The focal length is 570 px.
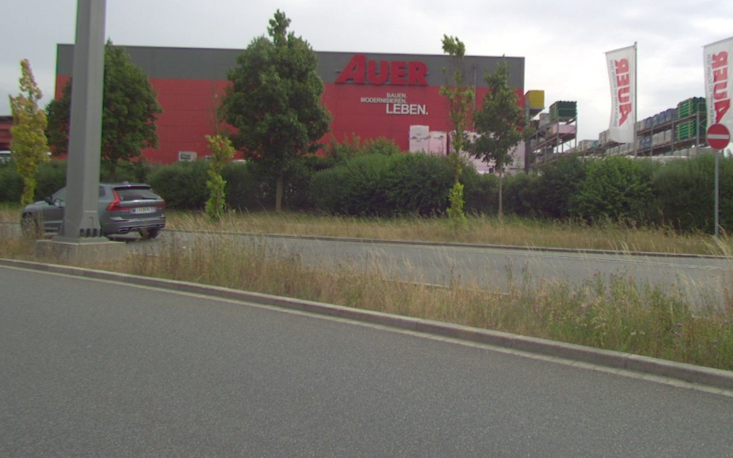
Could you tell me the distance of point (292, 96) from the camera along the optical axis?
2766cm

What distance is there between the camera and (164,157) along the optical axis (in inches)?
1731

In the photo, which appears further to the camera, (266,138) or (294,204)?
(294,204)

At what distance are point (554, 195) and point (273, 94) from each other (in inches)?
527

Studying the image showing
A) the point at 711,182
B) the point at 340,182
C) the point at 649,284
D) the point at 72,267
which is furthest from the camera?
the point at 340,182

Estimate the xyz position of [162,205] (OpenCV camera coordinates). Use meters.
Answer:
(-5.30, -0.63, 15.67)

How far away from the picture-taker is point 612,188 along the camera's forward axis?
18.8m

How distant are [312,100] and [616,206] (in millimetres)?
14976

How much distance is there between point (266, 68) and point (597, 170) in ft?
53.0

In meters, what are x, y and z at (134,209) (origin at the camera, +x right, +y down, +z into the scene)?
(-5.90, -0.53, 15.38)

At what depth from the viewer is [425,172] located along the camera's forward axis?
2351 cm

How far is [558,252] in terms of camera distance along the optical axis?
12522 mm

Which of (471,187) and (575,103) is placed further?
(575,103)

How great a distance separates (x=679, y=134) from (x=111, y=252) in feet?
96.3

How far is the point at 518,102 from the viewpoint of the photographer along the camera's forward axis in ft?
73.7

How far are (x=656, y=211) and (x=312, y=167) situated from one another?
18201mm

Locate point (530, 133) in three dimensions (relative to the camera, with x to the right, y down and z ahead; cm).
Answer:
(639, -360, 2163)

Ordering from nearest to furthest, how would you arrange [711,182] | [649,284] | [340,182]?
[649,284] < [711,182] < [340,182]

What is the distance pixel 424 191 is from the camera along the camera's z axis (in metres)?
23.6

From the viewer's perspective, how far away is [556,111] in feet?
105

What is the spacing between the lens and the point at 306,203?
106ft

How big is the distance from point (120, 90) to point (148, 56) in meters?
13.2

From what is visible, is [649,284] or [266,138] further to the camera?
[266,138]
